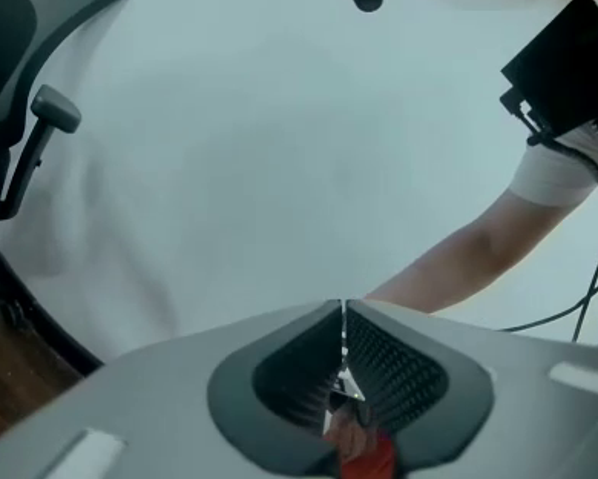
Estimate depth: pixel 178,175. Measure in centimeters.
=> 41.7
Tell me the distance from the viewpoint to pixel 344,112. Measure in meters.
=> 0.401
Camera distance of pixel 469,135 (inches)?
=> 16.0
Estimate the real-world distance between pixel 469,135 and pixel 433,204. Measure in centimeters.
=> 20.3
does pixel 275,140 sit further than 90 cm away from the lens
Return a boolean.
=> False
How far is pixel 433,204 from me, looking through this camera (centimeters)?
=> 43.0
